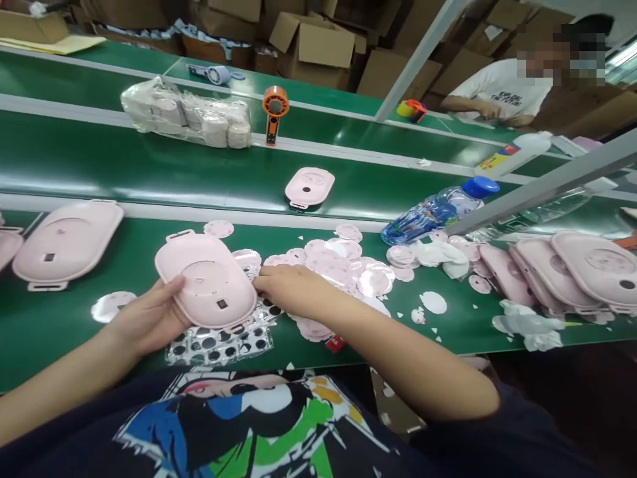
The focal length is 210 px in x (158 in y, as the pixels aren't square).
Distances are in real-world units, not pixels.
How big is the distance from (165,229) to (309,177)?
0.33 meters

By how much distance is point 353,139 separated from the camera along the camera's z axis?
72.94 inches

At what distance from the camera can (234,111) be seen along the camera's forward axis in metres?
0.48

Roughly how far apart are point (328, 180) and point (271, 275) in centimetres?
34.5

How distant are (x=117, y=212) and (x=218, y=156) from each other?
1.043 feet

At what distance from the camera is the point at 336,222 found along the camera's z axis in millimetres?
451

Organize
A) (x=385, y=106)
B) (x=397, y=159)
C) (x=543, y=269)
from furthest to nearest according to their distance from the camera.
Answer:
(x=385, y=106) > (x=397, y=159) > (x=543, y=269)

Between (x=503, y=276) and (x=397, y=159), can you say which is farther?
(x=397, y=159)

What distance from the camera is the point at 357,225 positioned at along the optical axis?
0.46 m

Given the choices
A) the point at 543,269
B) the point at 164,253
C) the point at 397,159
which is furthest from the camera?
the point at 397,159

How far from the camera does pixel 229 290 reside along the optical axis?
0.881 feet

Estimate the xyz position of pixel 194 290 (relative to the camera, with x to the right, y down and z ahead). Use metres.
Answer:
(-0.162, 0.089, 0.257)

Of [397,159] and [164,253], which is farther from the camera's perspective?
[397,159]

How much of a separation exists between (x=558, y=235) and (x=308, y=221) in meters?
0.50

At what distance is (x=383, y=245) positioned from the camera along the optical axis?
464 mm

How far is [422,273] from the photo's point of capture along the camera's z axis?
1.465 ft

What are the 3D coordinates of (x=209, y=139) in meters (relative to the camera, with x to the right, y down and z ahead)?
(-0.259, -0.312, 0.474)

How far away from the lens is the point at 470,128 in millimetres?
1135

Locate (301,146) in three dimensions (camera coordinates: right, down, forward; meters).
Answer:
(-0.049, -0.346, 0.588)

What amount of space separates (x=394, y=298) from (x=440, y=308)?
97 mm

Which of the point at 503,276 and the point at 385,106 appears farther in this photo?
the point at 385,106

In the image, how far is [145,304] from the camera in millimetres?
219

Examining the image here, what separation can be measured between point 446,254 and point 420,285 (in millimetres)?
98
